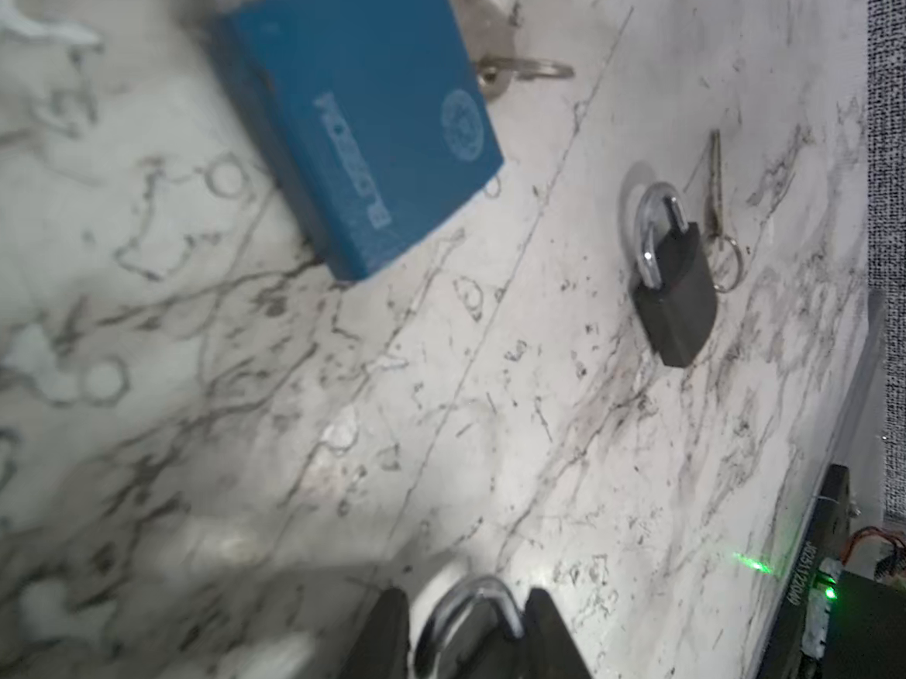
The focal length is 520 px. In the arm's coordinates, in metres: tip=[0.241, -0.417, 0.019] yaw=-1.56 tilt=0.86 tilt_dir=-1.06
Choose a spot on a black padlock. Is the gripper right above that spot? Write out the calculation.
Black padlock: at (674, 296)
Spot straight below the gripper: (442, 614)
Offset right in the picture ≈ 0.085 m
Offset up in the picture ≈ 0.053 m
Picture right, in the arm's axes = (cos(yaw), sin(yaw)) = (cos(-1.56), sin(-1.56)) = (0.011, -1.000)
Picture up, in the arm's axes = (-sin(yaw), cos(yaw)) = (1.000, 0.011)
Move = offset right × picture right + offset up × picture up = 0.085 × (0.011, -1.000) + 0.053 × (1.000, 0.011) = (0.054, -0.084) m
Target = tip + move = (0.241, -0.417) + (0.054, -0.084) = (0.295, -0.501) m
Length of the move = √(0.054² + (-0.084)²) = 0.100 m
Lined up (within 0.02 m)? 0.100 ≥ 0.02, so no
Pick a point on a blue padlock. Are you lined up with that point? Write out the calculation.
Blue padlock: at (343, 63)
Spot straight below the gripper: (442, 614)
Offset right in the picture ≈ -0.023 m
Offset up in the picture ≈ 0.084 m
Picture right, in the arm's axes = (cos(yaw), sin(yaw)) = (cos(-1.56), sin(-1.56)) = (0.011, -1.000)
Picture up, in the arm's axes = (-sin(yaw), cos(yaw)) = (1.000, 0.011)
Move = offset right × picture right + offset up × picture up = -0.023 × (0.011, -1.000) + 0.084 × (1.000, 0.011) = (0.084, 0.024) m
Target = tip + move = (0.241, -0.417) + (0.084, 0.024) = (0.325, -0.393) m
Length of the move = √(0.084² + 0.024²) = 0.087 m
Lined up (within 0.02 m)? 0.087 ≥ 0.02, so no
